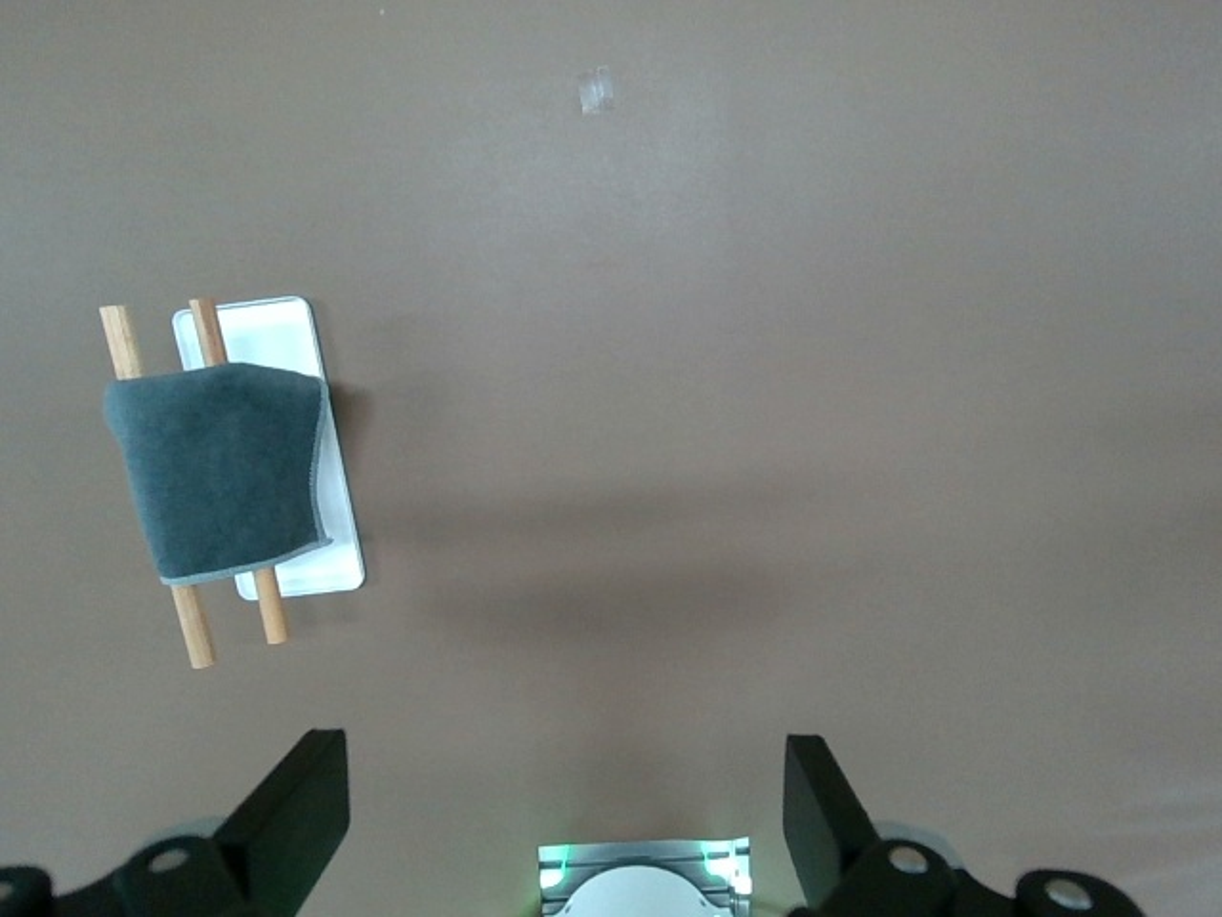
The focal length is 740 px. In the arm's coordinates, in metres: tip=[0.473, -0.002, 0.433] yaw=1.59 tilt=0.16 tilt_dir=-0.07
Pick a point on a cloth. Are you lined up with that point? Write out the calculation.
Cloth: at (218, 440)
Spot straight below the gripper: (611, 409)
Gap right in the picture: about -0.254 m
Gap up in the picture: about 0.004 m
Picture right, in the arm's axes = (cos(yaw), sin(yaw)) = (cos(1.59), sin(1.59)) = (-0.019, 1.000)
Picture up, in the arm's axes = (-sin(yaw), cos(yaw)) = (-1.000, -0.019)
Move = gap right * picture right + gap up * picture up = -0.254 * (-0.019, 1.000) + 0.004 * (-1.000, -0.019) = (0.001, -0.254) m
Goal = tip + move = (0.473, -0.002) + (0.001, -0.254) = (0.474, -0.256) m
Length of the move = sqrt(0.001^2 + (-0.254)^2) = 0.254 m
Lined up (within 0.02 m)? 0.254 >= 0.02, so no
